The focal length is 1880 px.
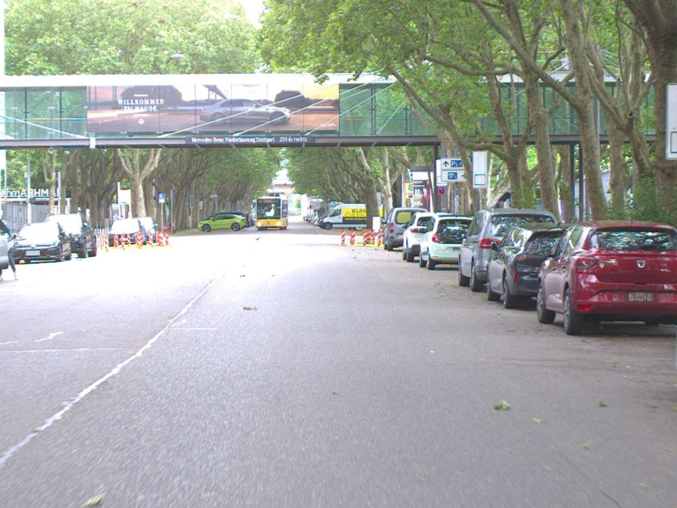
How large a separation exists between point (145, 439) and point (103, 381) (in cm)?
449

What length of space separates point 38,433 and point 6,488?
8.60 ft

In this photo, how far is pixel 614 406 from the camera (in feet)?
50.9

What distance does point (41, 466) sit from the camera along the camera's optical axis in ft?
37.7

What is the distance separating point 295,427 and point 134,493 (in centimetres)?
354

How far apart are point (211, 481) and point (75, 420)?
10.6ft

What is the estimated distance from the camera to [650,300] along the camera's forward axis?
78.7 feet

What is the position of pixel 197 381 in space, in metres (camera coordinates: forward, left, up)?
(17.33, 1.30, -1.17)

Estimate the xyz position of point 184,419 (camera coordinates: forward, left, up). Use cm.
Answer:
(1414, 116, -123)

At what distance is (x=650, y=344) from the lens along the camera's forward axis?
920 inches

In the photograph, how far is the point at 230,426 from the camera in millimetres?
13728

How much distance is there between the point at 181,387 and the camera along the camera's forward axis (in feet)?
55.0

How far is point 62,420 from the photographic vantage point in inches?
550

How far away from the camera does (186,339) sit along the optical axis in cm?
2305

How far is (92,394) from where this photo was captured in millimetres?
16061

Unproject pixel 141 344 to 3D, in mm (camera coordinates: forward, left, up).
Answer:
(22166, 2324, -1053)
